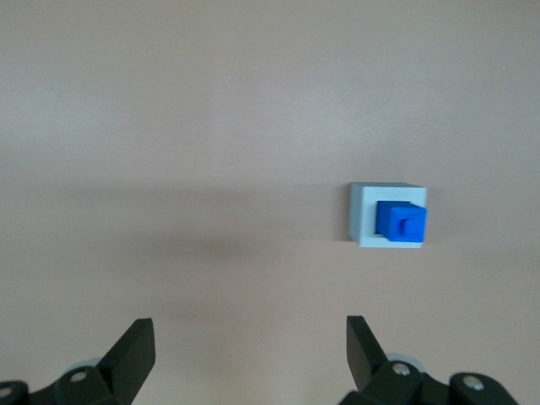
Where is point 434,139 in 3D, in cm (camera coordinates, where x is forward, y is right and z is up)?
(53.4, 26.5, 10.5)

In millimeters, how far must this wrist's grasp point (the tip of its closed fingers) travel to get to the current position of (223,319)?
465

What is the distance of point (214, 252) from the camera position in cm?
56.7

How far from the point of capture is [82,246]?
0.567 m

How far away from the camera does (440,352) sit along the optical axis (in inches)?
23.27

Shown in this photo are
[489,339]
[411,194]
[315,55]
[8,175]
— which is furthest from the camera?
[489,339]

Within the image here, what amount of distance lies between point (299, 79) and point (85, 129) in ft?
1.186

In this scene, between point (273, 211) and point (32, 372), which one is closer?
point (273, 211)

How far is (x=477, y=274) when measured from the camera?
22.35 inches

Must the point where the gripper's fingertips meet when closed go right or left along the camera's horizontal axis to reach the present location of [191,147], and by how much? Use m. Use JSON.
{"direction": "left", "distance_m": 0.126}

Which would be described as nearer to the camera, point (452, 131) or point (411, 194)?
point (411, 194)

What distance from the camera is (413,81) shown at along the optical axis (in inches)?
20.46

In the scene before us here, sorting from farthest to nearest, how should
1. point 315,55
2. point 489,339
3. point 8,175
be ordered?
point 489,339 → point 8,175 → point 315,55

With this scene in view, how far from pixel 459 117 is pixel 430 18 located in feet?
0.534

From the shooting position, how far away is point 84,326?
23.24 inches

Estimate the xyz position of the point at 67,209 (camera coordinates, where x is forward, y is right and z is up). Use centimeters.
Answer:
(55.7, -35.7, -1.1)

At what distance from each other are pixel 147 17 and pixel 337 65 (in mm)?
311

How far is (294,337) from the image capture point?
1.934 ft

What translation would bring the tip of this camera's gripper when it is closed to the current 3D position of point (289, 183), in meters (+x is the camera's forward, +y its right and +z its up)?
(0.392, 0.037, 0.086)

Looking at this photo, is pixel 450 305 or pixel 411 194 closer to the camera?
pixel 411 194

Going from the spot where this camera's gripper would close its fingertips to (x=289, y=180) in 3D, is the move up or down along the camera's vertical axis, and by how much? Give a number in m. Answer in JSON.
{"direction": "up", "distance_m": 0.090}

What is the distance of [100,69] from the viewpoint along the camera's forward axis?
0.521 m

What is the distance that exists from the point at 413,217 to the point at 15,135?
63.6cm

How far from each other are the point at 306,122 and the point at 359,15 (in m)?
0.184

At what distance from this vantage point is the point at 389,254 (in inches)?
22.21

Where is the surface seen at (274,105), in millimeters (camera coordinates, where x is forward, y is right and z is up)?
(528, 1, 159)

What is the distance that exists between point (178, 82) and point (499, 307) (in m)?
0.678
